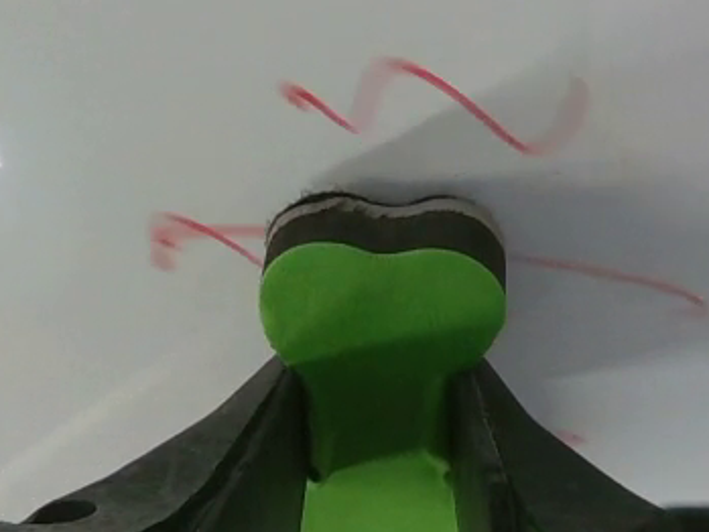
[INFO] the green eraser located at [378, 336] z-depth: 0.119 metres.
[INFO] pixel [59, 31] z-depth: 0.121 metres.
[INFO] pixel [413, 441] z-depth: 0.130 metres.
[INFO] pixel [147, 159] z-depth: 0.132 metres.
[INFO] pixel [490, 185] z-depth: 0.122 metres.
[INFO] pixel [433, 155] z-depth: 0.121 metres.
